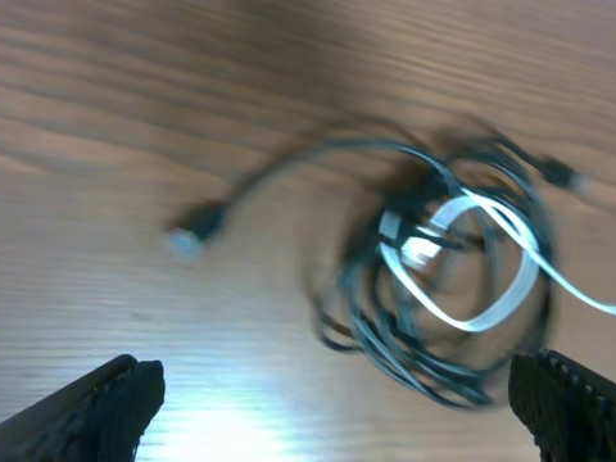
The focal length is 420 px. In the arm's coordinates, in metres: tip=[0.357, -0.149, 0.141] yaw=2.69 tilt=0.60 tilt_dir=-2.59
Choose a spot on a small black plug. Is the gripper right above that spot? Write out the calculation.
Small black plug: at (198, 225)
Where the gripper would land: (243, 301)
Gap right in the image ~ -0.025 m
Gap up in the image ~ 0.041 m
Image right, in the arm's axes = (cos(yaw), sin(yaw)) = (cos(2.69), sin(2.69)) = (-0.900, 0.436)
Image up, in the arm's axes = (-sin(yaw), cos(yaw)) = (-0.436, -0.900)
Move = gap right * image right + gap up * image up = -0.025 * (-0.900, 0.436) + 0.041 * (-0.436, -0.900) = (0.005, -0.048) m
Target = tip + move = (0.357, -0.149) + (0.005, -0.048) = (0.362, -0.197) m
Distance to move = sqrt(0.005**2 + (-0.048)**2) = 0.048 m
Lined up (within 0.02 m)? 0.048 >= 0.02, so no
